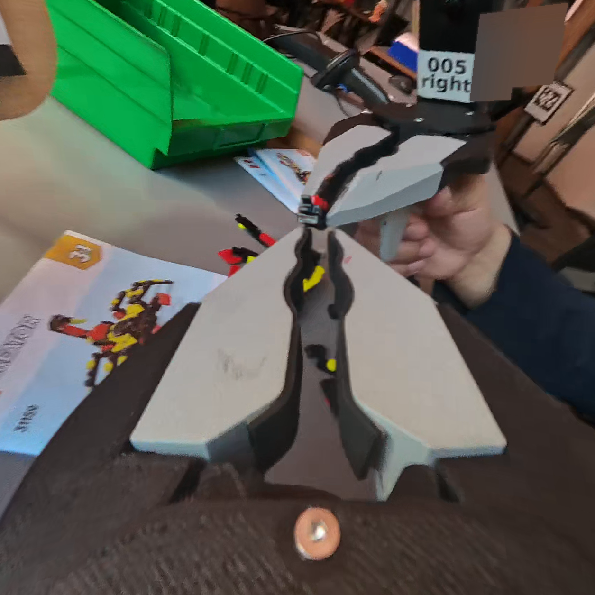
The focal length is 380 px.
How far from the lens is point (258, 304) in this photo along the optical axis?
0.096m

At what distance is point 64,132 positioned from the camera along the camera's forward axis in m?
0.321

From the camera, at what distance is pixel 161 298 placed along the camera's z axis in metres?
0.241

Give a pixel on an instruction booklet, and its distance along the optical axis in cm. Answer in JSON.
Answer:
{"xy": [63, 329], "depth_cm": 20.1}

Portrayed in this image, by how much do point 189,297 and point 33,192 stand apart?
12.7 cm

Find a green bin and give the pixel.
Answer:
[161,48]

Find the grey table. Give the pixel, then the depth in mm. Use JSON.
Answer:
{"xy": [113, 186], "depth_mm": 298}

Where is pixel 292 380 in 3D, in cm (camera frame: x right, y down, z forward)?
(-0.1, 1.6, 7.7)

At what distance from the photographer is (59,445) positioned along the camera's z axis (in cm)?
6.9

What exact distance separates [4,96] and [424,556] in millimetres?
285

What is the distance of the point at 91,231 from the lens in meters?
0.257

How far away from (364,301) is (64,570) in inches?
2.78

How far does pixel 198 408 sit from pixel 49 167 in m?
0.290

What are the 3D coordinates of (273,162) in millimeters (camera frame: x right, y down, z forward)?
(-26, -161, 436)

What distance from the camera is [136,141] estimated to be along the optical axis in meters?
0.322

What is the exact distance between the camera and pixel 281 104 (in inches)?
17.48

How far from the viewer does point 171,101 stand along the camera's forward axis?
28.1 cm
